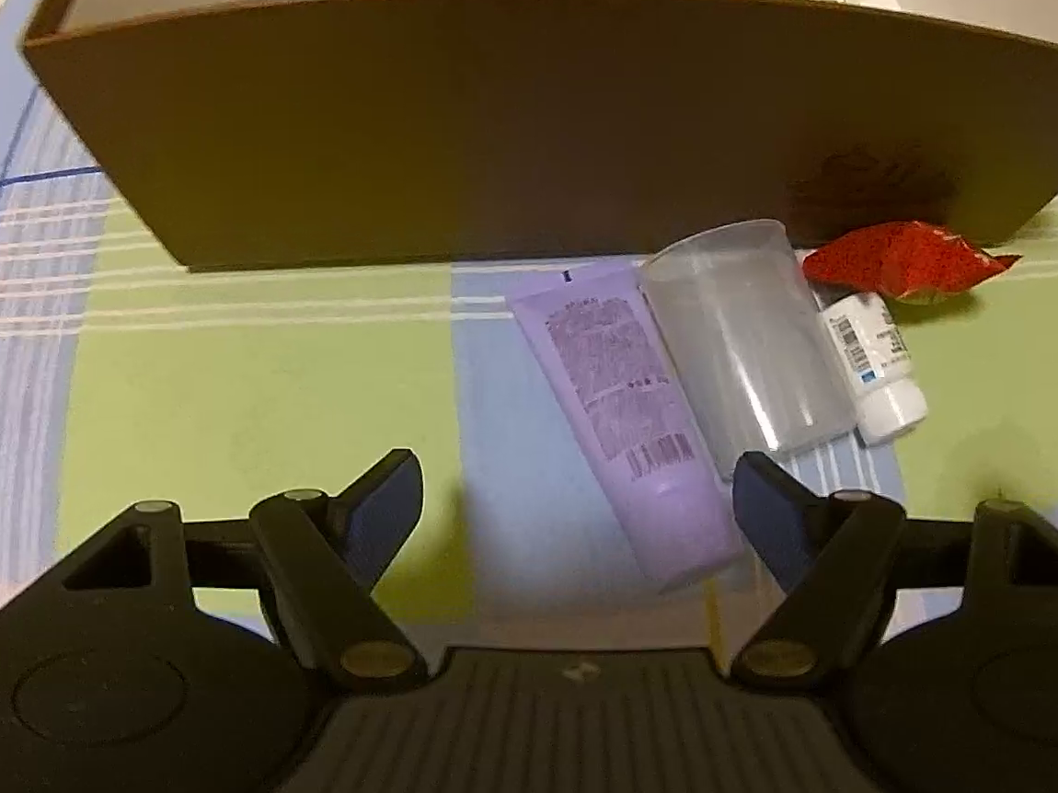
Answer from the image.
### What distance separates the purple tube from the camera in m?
It's 0.212 m away.

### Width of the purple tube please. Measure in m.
It measures about 0.033 m.

